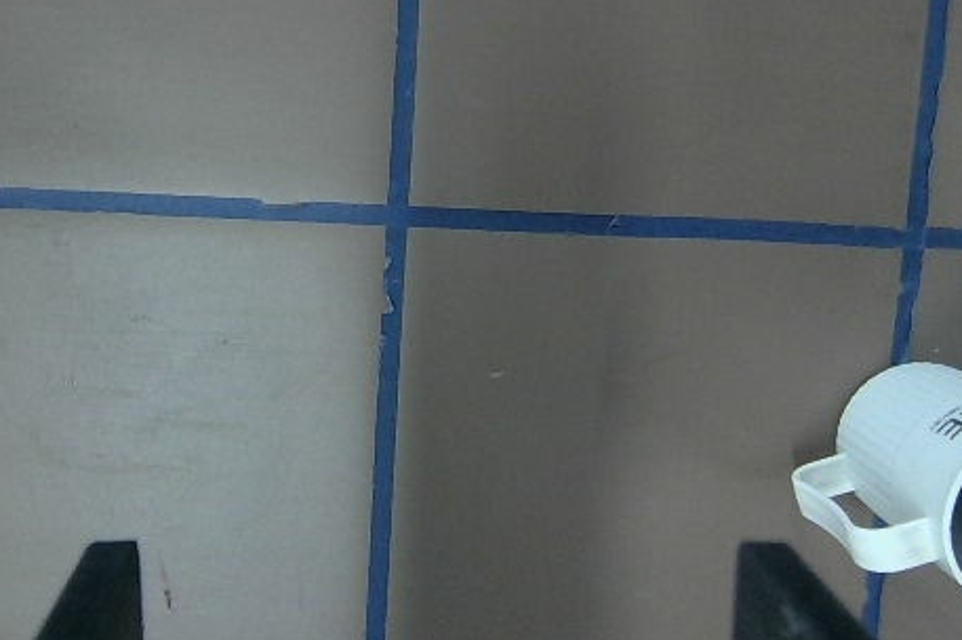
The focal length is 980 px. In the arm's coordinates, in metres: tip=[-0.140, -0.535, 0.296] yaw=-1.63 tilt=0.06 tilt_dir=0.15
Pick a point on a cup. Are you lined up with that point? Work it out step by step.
Cup: at (927, 434)
Where the gripper would land: (394, 301)
Gap right in the picture ≈ 0.215 m
Gap up in the picture ≈ -0.048 m
Picture right, in the arm's axes = (cos(yaw), sin(yaw)) = (cos(-1.63), sin(-1.63)) = (-0.059, -0.998)
Picture up, in the arm's axes = (-sin(yaw), cos(yaw)) = (0.998, -0.059)
Move = gap right * picture right + gap up * picture up = 0.215 * (-0.059, -0.998) + (-0.048) * (0.998, -0.059) = (-0.061, -0.212) m
Goal = tip + move = (-0.140, -0.535) + (-0.061, -0.212) = (-0.201, -0.747) m
Length of the move = sqrt((-0.061)^2 + (-0.212)^2) = 0.221 m
Lined up (within 0.02 m)? 0.221 >= 0.02, so no
